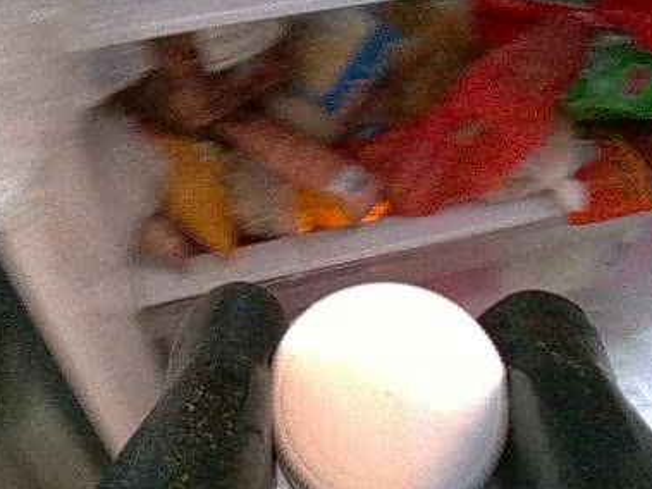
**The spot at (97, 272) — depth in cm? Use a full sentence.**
In this image, the depth of the spot at (97, 272) is roughly 43.8cm.

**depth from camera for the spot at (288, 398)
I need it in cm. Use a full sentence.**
Measured from the camera, the spot at (288, 398) is 8.0cm away.

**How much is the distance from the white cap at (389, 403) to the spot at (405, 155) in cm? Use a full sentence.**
The spot at (405, 155) lies at a distance from the white cap at (389, 403) of about 52.4cm.

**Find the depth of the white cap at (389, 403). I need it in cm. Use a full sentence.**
In camera coordinates, the white cap at (389, 403) has a depth of 7.8cm.

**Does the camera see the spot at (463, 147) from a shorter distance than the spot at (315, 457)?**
no

